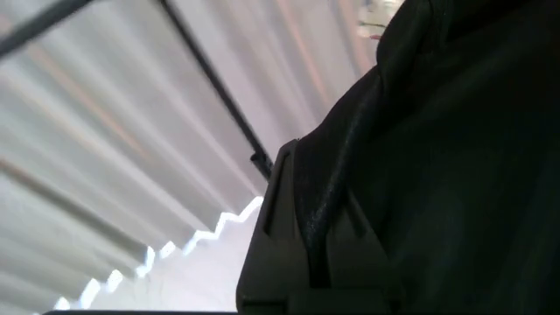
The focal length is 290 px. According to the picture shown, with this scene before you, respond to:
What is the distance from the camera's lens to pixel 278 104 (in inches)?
46.84

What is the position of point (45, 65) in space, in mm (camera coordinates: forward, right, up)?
(892, -737, 302)

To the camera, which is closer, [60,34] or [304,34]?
[60,34]

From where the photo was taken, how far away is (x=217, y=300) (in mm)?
1249

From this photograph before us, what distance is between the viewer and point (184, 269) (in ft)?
4.680

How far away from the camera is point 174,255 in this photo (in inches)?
59.45

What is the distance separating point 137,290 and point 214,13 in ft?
4.537

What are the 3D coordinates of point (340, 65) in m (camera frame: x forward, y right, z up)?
(1.152, 0.260, 0.385)

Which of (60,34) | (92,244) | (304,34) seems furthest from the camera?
(92,244)

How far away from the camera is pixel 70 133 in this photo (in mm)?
1039

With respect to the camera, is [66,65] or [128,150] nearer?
[66,65]

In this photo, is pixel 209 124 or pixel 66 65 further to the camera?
pixel 209 124

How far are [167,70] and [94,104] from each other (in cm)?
29.1

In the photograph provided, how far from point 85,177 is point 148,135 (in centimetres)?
32.8

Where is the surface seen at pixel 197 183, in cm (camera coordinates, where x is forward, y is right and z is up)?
(133.0, -37.4, -11.2)

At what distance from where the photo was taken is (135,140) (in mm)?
1126

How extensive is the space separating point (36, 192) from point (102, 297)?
72.0 centimetres

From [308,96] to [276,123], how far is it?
0.584 ft

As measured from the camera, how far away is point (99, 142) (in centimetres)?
108.7

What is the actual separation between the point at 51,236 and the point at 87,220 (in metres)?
0.172

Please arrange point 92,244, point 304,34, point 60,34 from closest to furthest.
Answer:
point 60,34 → point 304,34 → point 92,244

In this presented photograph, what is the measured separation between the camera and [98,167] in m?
1.152

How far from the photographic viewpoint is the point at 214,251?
4.673ft
